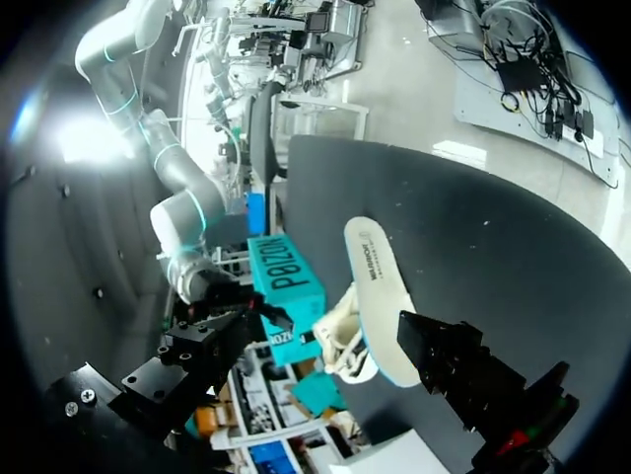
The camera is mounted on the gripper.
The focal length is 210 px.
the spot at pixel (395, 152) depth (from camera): 252 mm
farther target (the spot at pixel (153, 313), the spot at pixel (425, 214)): the spot at pixel (153, 313)
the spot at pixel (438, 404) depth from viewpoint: 197 mm
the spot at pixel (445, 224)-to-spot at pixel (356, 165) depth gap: 142 mm
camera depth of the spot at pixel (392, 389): 299 mm
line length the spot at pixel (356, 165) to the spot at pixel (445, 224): 197 mm
